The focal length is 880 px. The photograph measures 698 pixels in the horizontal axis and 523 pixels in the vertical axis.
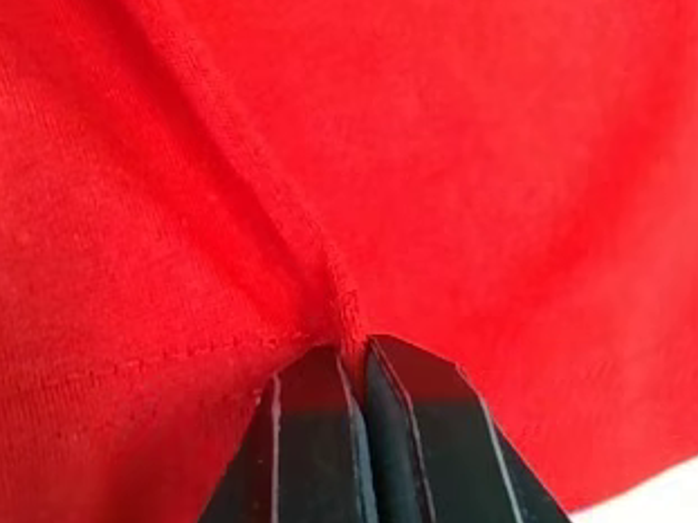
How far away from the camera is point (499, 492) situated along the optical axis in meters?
0.068

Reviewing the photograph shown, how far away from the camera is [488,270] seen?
0.117 m

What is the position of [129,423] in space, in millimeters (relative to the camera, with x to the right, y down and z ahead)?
(-23, 17, 92)

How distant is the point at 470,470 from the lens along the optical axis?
6.9 centimetres

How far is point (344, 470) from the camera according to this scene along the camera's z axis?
6.9cm

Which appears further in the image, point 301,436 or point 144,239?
point 144,239

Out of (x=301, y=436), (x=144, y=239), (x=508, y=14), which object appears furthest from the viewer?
(x=508, y=14)

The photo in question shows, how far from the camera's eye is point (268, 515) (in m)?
0.065

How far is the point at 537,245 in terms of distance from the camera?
12.2cm

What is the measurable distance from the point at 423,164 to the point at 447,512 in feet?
0.204

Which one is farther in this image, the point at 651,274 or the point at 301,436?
the point at 651,274

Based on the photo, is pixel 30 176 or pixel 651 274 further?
pixel 651 274

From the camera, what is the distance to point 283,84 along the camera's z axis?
4.44 inches

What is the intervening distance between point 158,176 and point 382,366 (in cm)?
3.7

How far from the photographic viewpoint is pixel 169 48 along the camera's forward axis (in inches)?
4.09

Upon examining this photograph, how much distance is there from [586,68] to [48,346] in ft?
0.303

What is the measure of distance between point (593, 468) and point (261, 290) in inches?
1.98

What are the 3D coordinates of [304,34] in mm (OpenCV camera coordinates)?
(-6, -30, 117)

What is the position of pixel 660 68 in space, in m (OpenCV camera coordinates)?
(0.051, -0.031, 0.146)

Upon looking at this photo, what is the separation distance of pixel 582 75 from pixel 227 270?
70 mm

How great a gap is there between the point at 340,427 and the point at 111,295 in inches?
1.34

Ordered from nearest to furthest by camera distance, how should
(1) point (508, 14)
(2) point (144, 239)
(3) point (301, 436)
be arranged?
(3) point (301, 436)
(2) point (144, 239)
(1) point (508, 14)

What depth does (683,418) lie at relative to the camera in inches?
4.90
